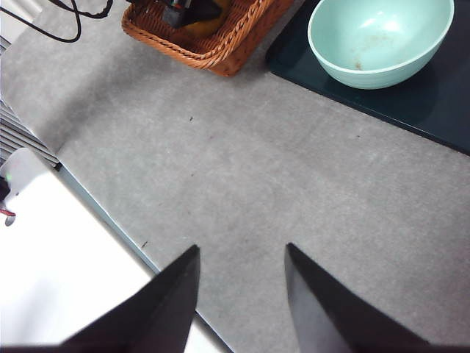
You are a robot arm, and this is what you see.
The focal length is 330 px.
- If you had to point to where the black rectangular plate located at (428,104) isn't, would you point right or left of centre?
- Left.
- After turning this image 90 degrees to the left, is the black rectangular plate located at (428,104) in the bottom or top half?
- Top.
